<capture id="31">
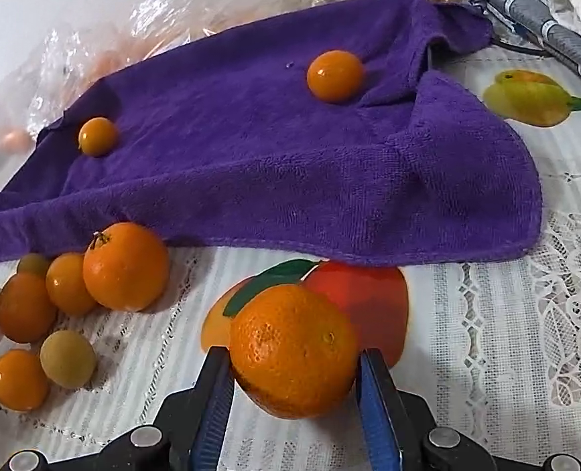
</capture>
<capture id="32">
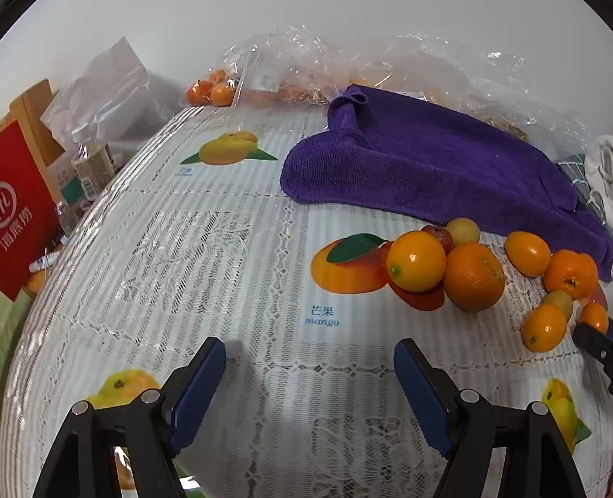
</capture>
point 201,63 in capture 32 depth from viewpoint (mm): 386
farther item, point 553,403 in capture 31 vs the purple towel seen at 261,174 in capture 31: purple towel seen at 261,174 in capture 31
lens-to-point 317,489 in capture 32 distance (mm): 75
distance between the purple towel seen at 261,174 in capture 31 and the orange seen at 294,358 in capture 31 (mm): 83
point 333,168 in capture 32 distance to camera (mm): 176
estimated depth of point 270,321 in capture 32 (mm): 127
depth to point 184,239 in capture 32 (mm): 159
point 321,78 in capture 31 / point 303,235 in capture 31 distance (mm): 107
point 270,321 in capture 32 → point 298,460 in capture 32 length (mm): 68
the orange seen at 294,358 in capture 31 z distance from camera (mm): 102
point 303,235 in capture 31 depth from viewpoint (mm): 166
